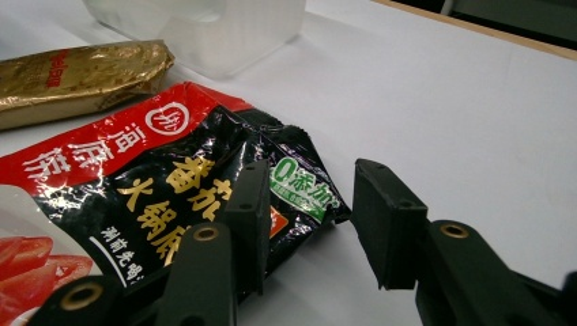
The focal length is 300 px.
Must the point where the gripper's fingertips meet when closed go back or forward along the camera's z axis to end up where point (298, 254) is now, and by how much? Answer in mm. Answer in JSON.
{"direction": "forward", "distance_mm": 42}

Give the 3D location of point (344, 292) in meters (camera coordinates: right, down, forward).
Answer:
(0.027, 0.062, 0.142)

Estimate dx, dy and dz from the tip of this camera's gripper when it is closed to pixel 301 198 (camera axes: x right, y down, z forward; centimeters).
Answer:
(-0.3, 1.0, 2.5)

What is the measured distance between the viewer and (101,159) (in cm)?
15.7

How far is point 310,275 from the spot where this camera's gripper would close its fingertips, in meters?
0.06

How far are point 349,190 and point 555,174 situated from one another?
0.461 ft

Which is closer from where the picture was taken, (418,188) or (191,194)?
(191,194)

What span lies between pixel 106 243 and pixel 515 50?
39.3 cm

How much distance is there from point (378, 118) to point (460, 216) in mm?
92

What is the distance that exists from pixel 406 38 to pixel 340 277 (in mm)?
277

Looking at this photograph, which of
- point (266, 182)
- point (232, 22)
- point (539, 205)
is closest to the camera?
point (266, 182)

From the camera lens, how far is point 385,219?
0.07 metres

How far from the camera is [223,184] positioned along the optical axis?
0.14 meters

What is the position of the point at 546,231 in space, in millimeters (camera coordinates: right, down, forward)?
(145, 39, 165)

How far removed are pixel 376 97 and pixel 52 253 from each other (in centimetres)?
23.1

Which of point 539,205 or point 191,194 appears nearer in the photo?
point 191,194

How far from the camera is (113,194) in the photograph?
0.473ft

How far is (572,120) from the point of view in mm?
232

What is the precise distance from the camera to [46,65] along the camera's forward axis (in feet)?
0.72

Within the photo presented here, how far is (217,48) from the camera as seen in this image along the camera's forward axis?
9.11 inches

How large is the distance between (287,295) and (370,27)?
30.6 centimetres

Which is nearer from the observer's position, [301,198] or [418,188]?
[301,198]

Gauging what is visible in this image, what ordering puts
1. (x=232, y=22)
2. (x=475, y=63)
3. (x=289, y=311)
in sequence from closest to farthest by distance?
(x=289, y=311)
(x=232, y=22)
(x=475, y=63)

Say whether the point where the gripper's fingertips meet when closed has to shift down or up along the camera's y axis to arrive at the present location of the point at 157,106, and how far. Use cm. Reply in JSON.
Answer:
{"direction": "up", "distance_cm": 4.2}

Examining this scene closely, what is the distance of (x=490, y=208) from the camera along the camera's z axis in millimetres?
175

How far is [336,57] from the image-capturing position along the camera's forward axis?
0.944 ft

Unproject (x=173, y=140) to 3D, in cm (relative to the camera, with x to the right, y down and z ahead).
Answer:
(-6.6, -1.3, 17.0)
